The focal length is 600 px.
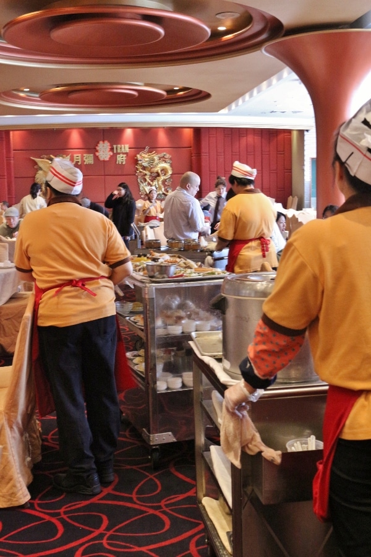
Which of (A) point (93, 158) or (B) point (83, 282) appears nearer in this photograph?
(B) point (83, 282)

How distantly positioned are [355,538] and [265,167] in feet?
52.9

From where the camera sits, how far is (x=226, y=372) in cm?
187

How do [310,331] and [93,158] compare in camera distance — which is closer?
[310,331]

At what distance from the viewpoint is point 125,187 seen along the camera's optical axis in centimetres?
885

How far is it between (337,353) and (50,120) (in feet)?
47.6

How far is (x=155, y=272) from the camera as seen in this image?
10.9 feet

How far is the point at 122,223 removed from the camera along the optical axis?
29.4 feet

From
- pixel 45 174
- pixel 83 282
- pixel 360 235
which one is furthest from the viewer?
pixel 45 174

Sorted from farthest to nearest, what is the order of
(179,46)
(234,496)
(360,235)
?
(179,46) > (234,496) > (360,235)

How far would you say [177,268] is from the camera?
3.59m

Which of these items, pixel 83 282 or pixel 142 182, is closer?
pixel 83 282

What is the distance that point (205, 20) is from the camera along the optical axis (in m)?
7.13

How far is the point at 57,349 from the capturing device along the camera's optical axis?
2.89 meters

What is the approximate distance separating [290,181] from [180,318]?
47.4ft

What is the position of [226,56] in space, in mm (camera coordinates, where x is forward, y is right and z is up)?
(7910, 531, 2906)

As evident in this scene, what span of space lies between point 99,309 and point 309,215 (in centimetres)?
830

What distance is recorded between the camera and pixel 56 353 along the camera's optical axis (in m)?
2.90

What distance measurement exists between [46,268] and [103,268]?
11.1 inches

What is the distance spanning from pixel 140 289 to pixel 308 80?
4.68m

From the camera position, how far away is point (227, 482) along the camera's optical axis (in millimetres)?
2012

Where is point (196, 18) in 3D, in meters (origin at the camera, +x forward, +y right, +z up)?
(6.98, 0.13, 3.01)

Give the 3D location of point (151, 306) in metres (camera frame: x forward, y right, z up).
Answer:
(3.21, -0.18, -0.15)
